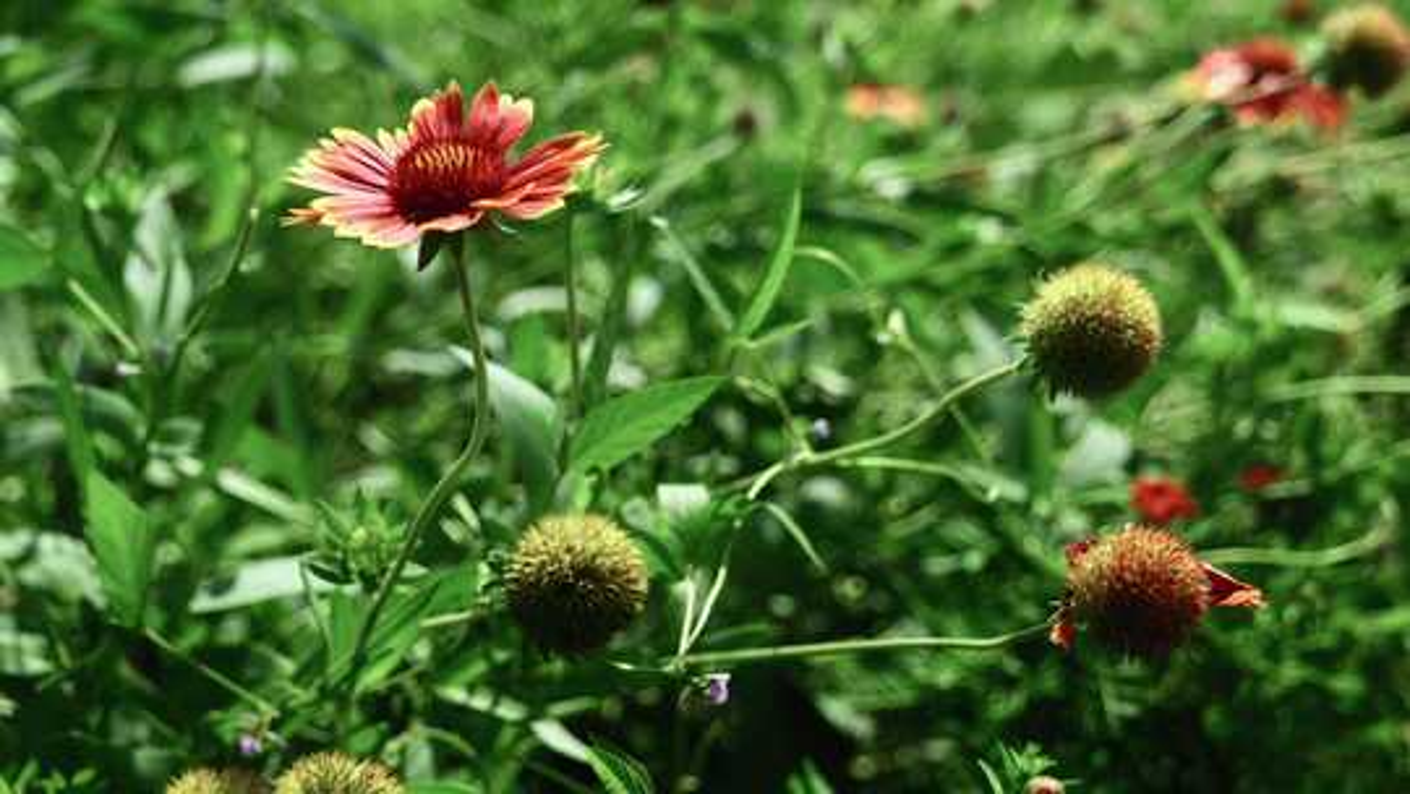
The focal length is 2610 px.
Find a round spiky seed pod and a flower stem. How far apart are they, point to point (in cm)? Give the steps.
Round spiky seed pod: pixel (1092, 330), depth ≈ 50.2 cm
Flower stem: pixel (447, 474), depth ≈ 46.3 cm
Difference across the image ≈ 12.3 cm
Depth difference = 50.2 − 46.3 = 3.9 cm
Straight-line distance = √(difference across the image² + depth difference²) = √(12.3² + 3.9²) = 12.9 cm
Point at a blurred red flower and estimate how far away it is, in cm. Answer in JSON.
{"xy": [1265, 87], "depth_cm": 70.3}
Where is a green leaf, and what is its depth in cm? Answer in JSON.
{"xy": [771, 275], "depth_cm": 52.5}
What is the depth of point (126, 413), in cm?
57.4
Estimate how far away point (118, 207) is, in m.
0.60
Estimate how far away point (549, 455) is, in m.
0.51
